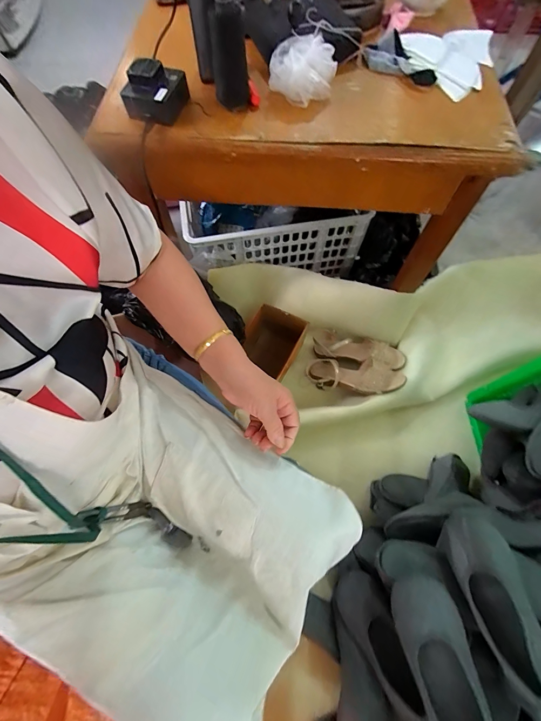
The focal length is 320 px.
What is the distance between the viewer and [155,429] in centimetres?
41.7

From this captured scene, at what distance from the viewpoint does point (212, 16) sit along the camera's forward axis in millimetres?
395

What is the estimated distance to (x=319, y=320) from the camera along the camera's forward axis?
2.933 ft

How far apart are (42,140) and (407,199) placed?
0.502m

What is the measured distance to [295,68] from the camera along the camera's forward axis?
1.491 ft

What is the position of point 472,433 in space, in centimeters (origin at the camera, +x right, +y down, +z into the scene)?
(53.8, 19.4, 84.1)

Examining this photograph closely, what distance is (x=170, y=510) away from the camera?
42.4cm

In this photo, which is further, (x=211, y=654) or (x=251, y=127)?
(x=251, y=127)

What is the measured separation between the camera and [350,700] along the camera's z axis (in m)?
0.583

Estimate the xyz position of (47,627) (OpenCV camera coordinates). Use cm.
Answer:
(-24.1, 28.8, 34.0)

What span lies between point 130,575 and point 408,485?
61.2 cm

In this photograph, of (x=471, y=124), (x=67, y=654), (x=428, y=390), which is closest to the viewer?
(x=67, y=654)

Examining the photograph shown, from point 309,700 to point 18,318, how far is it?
87.8 centimetres

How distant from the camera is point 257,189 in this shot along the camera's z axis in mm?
533

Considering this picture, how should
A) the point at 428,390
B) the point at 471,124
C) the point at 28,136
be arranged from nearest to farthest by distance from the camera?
the point at 28,136, the point at 471,124, the point at 428,390

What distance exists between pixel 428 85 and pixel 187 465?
66.4cm

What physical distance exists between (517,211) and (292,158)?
999 mm

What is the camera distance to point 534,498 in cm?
62.4

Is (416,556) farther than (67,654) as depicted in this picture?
Yes

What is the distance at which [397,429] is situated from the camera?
0.862 metres

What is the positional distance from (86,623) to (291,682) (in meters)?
0.561

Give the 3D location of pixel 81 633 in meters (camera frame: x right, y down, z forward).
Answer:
(-0.202, 0.293, 0.337)

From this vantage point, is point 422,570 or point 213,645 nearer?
point 213,645
